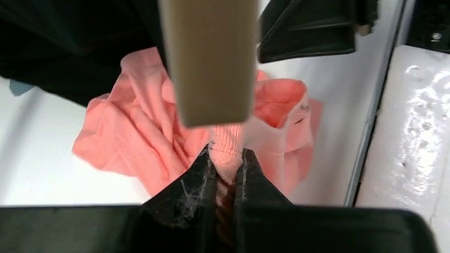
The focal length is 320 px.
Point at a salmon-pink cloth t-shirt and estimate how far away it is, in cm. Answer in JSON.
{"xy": [133, 136], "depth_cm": 44.2}
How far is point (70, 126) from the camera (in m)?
0.521
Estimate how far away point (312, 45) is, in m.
0.265
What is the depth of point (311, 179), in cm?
42.7
